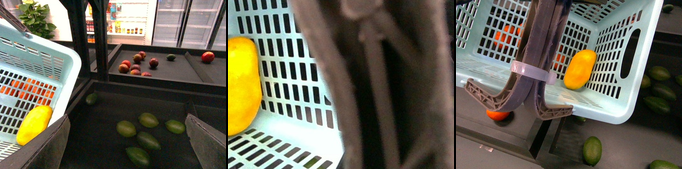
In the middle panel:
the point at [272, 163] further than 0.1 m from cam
yes
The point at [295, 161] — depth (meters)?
approx. 0.262 m
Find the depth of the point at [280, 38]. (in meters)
approx. 0.280 m
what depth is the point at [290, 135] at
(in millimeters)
approx. 296 mm
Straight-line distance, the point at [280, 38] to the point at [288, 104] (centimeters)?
approx. 8.1 cm
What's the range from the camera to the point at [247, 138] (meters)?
approx. 0.297 m
